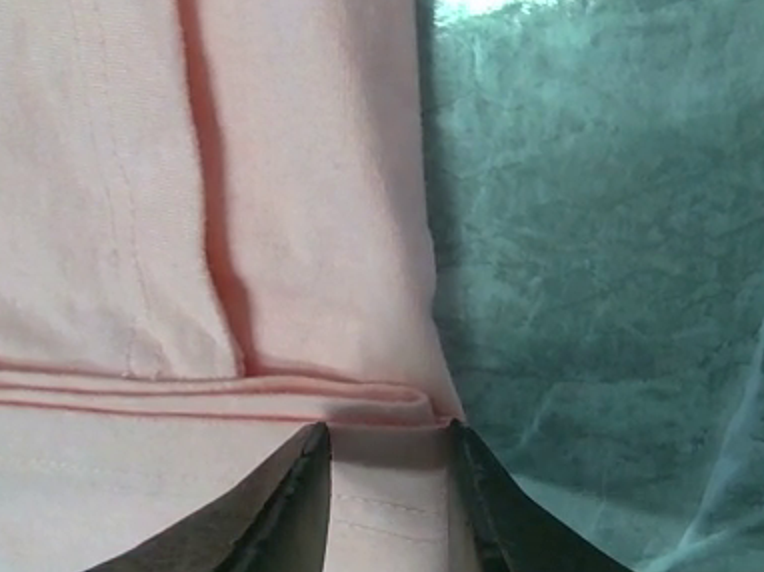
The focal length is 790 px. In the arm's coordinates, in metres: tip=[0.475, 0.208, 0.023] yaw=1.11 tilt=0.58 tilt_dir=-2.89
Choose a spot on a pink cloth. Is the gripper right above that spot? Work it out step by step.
Pink cloth: at (93, 235)
Going straight down, the gripper lands at: (391, 436)
Offset right in the picture ≈ -0.065 m
Offset up in the picture ≈ 0.032 m
Picture right, in the arm's axes = (cos(yaw), sin(yaw)) = (cos(1.11), sin(1.11)) = (0.445, 0.896)
Picture up, in the arm's axes = (-sin(yaw), cos(yaw)) = (-0.896, 0.445)
Move = offset right × picture right + offset up × picture up = -0.065 × (0.445, 0.896) + 0.032 × (-0.896, 0.445) = (-0.058, -0.044) m
Goal = tip + move = (0.475, 0.208) + (-0.058, -0.044) = (0.417, 0.164) m
Distance to move = √((-0.058)² + (-0.044)²) = 0.073 m
Lined up (within 0.02 m)? 0.073 ≥ 0.02, so no
